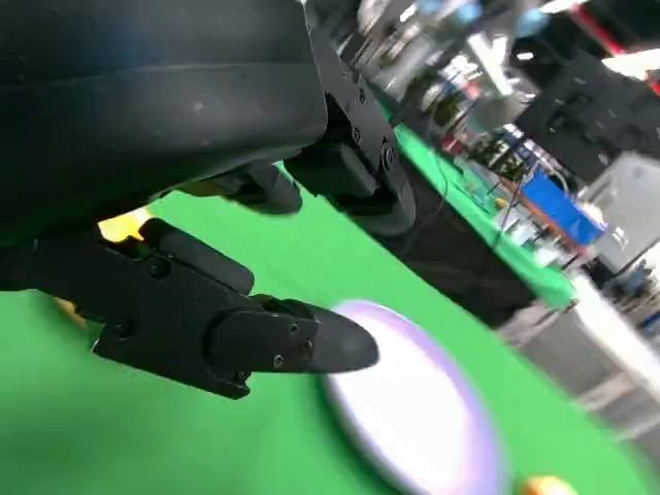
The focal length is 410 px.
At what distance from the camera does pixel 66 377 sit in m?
0.202

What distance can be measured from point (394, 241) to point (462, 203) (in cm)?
20.3

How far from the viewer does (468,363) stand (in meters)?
0.527

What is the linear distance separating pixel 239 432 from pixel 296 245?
0.240m

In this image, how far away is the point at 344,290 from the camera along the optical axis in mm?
455

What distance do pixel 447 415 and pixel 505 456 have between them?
9.8cm

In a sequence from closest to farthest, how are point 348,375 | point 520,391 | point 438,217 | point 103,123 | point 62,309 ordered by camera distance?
1. point 103,123
2. point 62,309
3. point 348,375
4. point 520,391
5. point 438,217

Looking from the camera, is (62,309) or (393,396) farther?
(393,396)

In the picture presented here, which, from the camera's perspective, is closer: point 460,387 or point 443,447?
point 443,447

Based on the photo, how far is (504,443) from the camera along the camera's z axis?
433mm

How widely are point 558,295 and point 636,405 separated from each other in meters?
0.792

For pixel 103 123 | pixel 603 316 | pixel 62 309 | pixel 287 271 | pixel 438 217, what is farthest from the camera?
pixel 603 316

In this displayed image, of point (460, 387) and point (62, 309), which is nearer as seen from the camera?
point (62, 309)

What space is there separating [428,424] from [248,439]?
17.9cm

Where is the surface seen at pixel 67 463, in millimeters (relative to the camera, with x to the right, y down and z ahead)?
(-118, 95, 177)

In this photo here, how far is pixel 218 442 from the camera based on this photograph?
0.752ft

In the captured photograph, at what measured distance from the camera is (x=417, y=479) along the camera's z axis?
28.7 centimetres

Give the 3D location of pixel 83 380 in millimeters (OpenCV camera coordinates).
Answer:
(-130, 68, 206)

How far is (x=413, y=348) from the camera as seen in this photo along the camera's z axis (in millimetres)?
428

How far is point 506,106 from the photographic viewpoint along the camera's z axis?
1.551m

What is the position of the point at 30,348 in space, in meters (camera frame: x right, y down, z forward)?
(-0.153, 0.050, 0.201)

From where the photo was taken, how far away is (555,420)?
1.891 ft

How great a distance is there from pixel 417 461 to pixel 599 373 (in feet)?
3.997
